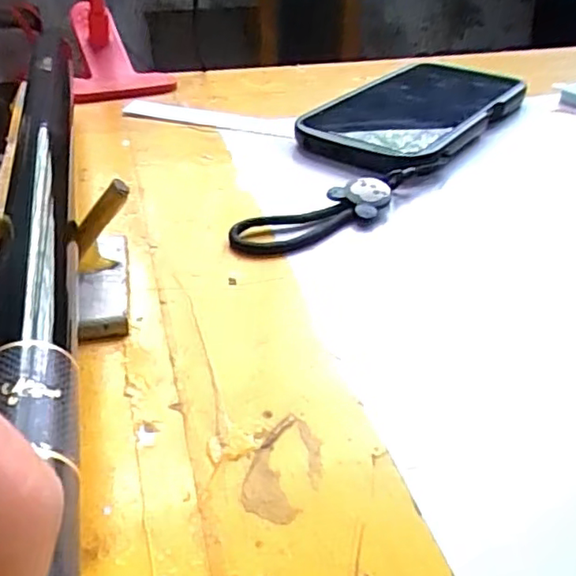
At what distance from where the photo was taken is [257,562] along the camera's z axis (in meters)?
0.132

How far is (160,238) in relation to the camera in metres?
0.242

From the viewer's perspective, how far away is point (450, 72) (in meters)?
0.406

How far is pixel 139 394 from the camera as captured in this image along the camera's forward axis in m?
0.172

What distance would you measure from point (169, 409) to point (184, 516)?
34mm

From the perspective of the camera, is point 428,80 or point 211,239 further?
point 428,80

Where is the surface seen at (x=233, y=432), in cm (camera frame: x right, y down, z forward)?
(-1.5, 3.9, 16.1)

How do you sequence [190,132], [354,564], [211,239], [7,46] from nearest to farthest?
[354,564]
[211,239]
[190,132]
[7,46]

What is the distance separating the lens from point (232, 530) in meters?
0.137

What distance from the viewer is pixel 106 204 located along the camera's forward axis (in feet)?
0.632

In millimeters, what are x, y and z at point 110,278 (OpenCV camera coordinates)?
(-62, -3, 208)

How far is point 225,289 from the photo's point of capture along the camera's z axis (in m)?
0.215

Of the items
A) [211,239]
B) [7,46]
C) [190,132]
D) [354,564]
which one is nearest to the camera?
[354,564]

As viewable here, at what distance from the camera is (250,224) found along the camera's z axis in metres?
0.245

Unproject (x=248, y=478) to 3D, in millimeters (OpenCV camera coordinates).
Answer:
(-10, 48, 149)

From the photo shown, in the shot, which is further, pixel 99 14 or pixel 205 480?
pixel 99 14

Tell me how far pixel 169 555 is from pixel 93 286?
0.102 meters

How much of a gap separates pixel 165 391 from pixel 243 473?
0.037 metres

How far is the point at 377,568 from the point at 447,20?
154.0 cm

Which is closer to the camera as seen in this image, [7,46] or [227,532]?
[227,532]

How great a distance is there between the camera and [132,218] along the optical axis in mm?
255

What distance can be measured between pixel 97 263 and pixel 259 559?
0.122 m
